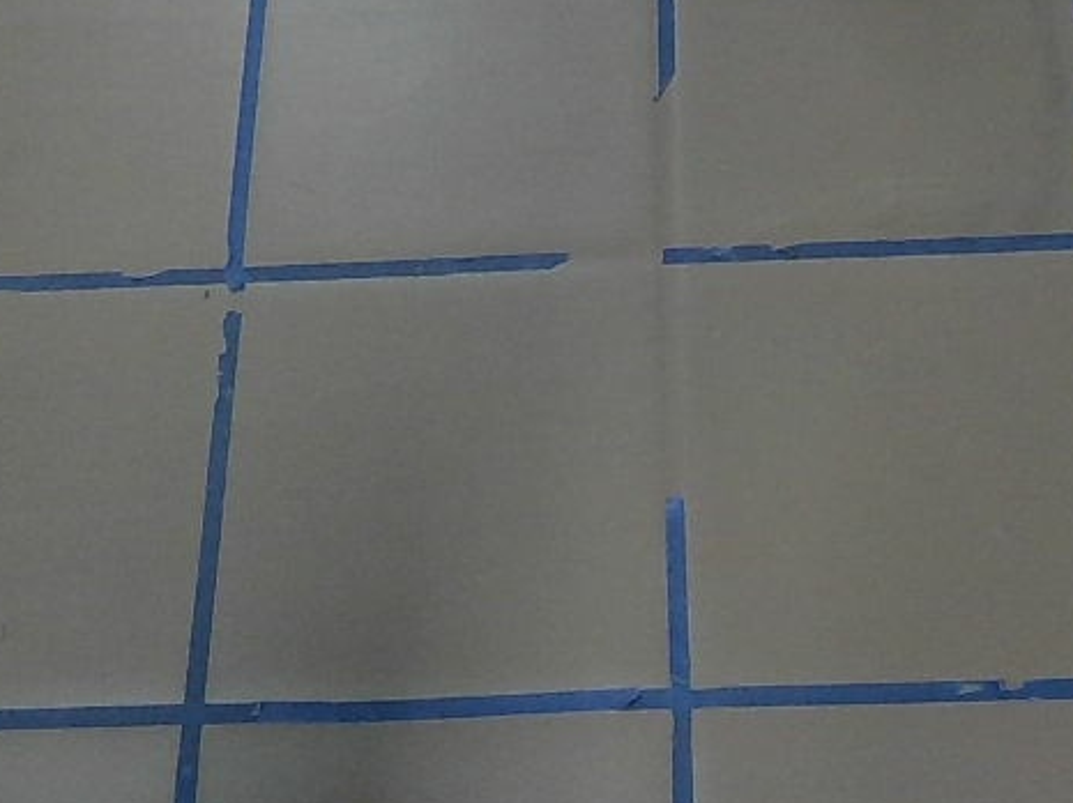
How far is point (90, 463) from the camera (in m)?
0.857
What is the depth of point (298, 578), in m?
0.825
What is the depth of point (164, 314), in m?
0.888
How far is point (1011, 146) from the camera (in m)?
0.902
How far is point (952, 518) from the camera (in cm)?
81.4
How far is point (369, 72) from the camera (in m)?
0.942
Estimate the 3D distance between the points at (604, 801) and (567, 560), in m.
0.119
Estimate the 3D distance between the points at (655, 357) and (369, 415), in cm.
15.6
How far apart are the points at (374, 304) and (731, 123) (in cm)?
22.5
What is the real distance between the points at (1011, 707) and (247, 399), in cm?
42.5
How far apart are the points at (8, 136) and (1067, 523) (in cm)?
63.3
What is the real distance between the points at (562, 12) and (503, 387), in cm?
23.7
